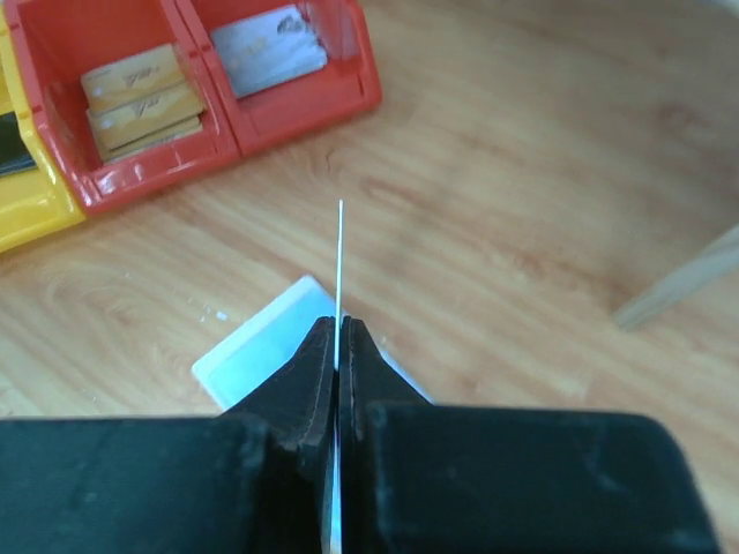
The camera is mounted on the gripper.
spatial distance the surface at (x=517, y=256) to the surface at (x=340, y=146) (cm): 16.7
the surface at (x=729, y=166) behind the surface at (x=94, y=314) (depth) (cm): 6.5
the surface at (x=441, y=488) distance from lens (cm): 3.1
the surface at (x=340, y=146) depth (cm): 40.8
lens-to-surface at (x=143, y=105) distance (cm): 40.9
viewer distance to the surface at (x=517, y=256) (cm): 37.1
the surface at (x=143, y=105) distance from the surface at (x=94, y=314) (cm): 18.6
